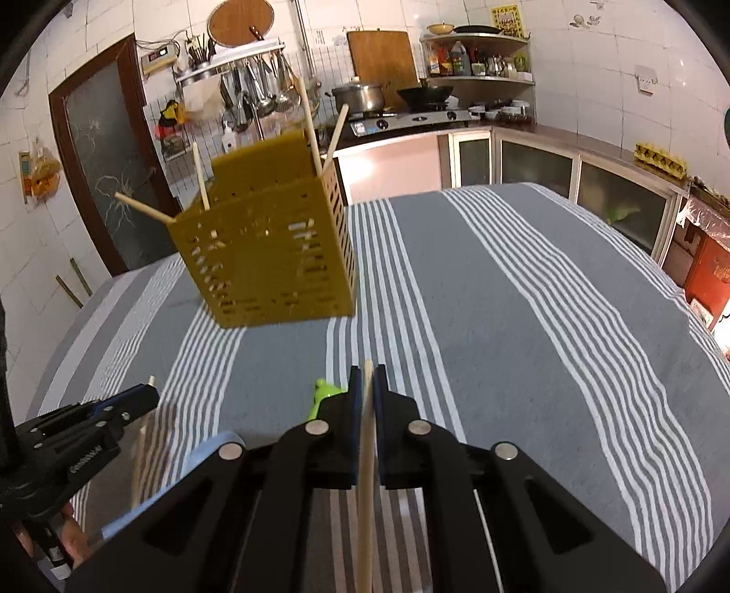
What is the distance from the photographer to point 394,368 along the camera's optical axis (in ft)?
0.668

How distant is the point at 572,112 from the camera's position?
108.1 cm

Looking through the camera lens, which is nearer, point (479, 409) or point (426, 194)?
point (479, 409)

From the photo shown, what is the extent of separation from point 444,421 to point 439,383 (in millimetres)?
29

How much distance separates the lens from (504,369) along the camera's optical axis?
180 mm

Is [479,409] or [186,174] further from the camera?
[186,174]

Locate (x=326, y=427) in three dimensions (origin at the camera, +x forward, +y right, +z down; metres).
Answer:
(0.078, -0.012, 0.039)

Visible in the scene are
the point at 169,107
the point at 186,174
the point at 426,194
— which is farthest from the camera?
the point at 186,174

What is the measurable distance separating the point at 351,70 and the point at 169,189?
4.087ft

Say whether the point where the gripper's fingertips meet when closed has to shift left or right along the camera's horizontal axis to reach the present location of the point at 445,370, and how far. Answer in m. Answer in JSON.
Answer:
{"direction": "right", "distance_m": 0.056}

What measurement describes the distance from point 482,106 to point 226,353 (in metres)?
2.130

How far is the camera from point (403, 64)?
51.55 inches

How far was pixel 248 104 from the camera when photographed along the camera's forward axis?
1073 mm

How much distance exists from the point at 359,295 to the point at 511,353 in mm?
152

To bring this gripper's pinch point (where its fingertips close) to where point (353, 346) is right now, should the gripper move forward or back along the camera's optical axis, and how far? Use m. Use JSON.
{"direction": "forward", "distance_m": 0.098}

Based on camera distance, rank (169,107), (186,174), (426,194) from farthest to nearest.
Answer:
(186,174) > (169,107) > (426,194)

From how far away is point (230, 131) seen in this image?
1.146 meters

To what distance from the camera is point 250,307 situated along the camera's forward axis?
0.842ft

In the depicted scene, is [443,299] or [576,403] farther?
[443,299]

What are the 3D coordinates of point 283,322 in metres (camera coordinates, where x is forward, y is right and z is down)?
(0.265, -0.080, 0.022)

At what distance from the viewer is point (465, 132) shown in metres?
1.184

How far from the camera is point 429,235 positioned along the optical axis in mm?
337

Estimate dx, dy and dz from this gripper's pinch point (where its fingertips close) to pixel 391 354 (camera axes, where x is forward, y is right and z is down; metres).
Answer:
(0.084, 0.019, 0.006)

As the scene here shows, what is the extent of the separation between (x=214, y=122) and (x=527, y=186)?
1486mm

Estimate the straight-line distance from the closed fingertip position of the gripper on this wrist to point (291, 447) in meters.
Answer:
0.065

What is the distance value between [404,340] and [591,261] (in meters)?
0.232

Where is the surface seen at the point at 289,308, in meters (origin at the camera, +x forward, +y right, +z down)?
(0.255, -0.070, 0.008)
